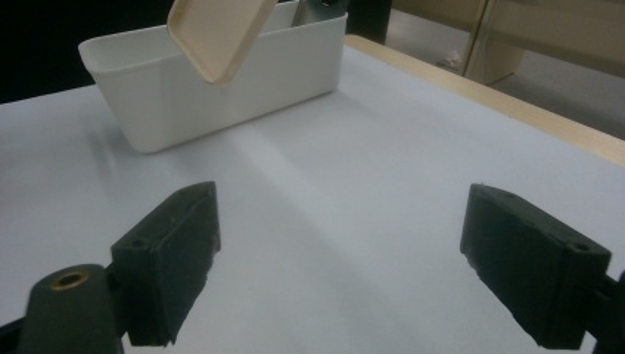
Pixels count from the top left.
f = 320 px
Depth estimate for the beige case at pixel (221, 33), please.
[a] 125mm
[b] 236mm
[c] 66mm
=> b
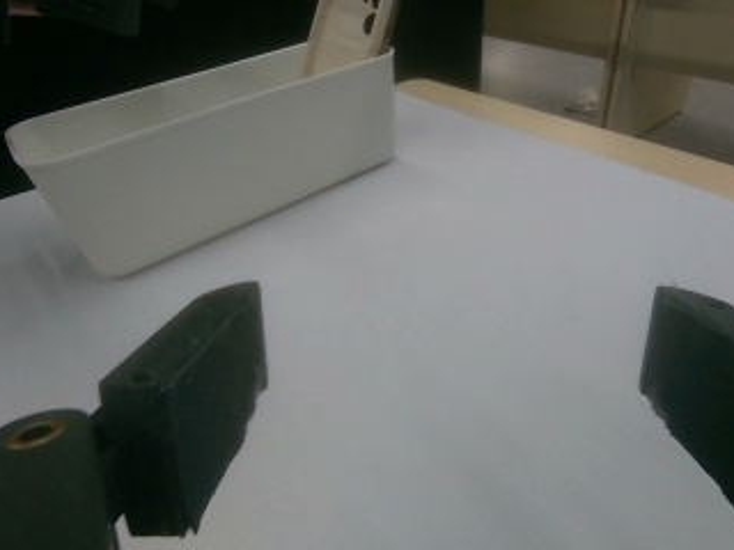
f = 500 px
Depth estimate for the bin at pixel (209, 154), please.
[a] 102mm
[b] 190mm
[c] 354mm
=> c
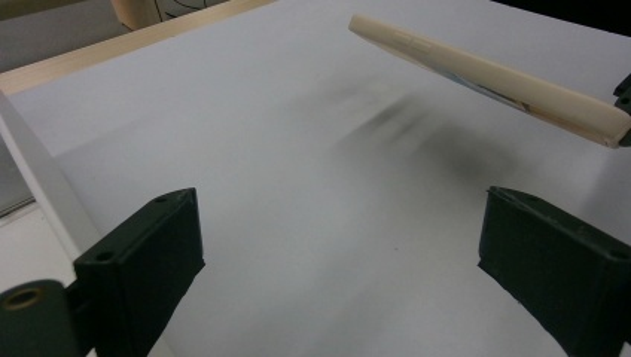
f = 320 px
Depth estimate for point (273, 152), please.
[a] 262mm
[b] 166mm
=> a
